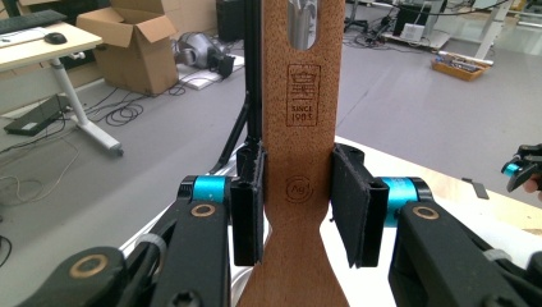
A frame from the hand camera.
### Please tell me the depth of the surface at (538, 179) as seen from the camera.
33 centimetres.

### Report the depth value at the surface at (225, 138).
172 centimetres.

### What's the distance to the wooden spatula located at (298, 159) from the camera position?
9 centimetres.

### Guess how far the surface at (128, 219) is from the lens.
125 centimetres.

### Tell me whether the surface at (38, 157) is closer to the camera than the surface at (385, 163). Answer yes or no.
No.

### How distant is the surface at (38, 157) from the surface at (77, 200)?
48 centimetres.

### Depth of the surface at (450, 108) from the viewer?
210 centimetres.

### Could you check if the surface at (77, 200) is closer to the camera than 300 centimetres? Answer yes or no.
Yes.

